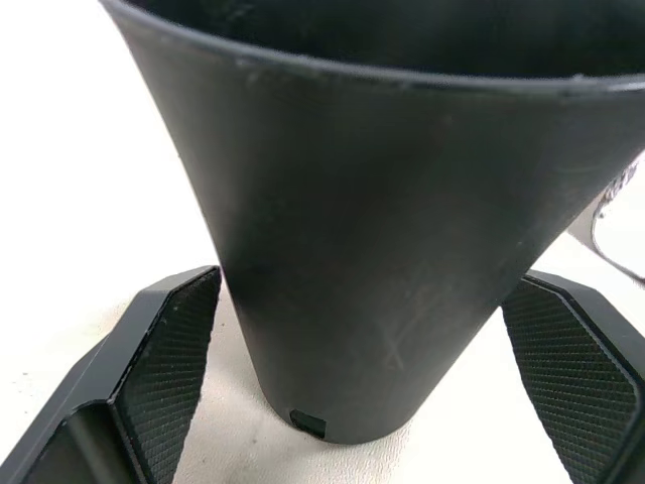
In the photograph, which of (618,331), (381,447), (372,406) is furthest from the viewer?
(381,447)

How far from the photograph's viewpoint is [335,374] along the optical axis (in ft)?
0.251

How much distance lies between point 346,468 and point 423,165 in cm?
9.9

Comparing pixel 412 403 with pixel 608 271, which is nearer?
pixel 412 403

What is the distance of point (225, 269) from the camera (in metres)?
0.070

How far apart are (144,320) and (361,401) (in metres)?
0.049

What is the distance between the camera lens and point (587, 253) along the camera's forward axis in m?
0.172

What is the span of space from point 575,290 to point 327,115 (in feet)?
0.214

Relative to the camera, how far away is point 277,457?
0.353ft

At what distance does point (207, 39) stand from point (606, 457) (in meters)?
0.081

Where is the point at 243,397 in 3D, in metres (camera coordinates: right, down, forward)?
(-0.023, 0.045, 0.116)

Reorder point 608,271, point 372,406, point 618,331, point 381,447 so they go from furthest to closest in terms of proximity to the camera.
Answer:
point 608,271 → point 381,447 → point 372,406 → point 618,331

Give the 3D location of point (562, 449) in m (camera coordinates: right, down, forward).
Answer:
(0.044, 0.038, 0.073)

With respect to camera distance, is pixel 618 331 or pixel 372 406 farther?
pixel 372 406

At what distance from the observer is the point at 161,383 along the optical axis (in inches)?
2.60

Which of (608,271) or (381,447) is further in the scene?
(608,271)

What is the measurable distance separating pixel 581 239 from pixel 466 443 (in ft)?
0.379

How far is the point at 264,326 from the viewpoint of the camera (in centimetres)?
7.0

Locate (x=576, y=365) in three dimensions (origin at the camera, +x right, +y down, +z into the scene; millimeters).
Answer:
(44, 21, 69)

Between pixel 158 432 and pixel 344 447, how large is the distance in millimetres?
63

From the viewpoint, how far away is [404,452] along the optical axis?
11.2cm

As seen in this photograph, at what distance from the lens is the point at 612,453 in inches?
2.39

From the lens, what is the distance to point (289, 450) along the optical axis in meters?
0.109
